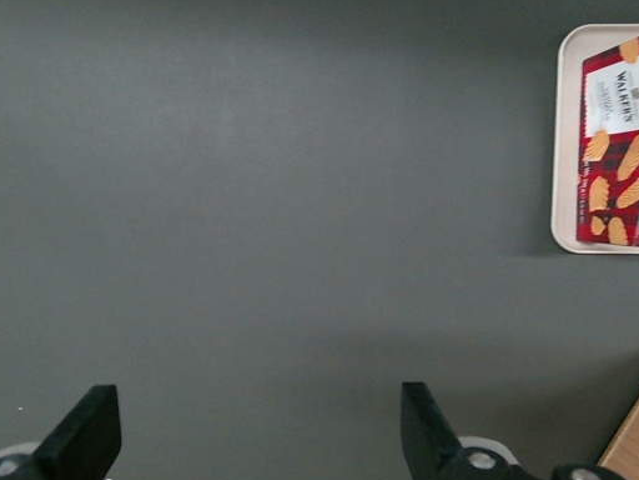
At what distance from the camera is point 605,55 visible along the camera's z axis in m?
0.538

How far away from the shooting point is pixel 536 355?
0.612 metres

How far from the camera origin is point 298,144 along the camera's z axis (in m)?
0.587

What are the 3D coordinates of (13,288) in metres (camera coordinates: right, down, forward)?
(-0.396, 0.062, 0.601)

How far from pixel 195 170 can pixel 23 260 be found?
0.253 metres

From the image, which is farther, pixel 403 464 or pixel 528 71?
pixel 403 464

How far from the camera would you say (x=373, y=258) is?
600 millimetres

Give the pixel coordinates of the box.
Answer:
(630, 143)

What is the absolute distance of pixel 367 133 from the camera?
0.587 m

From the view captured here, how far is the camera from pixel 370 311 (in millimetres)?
606

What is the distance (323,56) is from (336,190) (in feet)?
0.527

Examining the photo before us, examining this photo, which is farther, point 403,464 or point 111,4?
point 403,464

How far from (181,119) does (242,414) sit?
37.9 cm

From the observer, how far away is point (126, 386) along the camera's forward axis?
0.614 m

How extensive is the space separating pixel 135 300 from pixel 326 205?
27.0cm

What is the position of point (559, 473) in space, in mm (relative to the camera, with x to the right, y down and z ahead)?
(50, 48, 103)

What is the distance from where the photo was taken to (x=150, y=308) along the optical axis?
0.605 metres
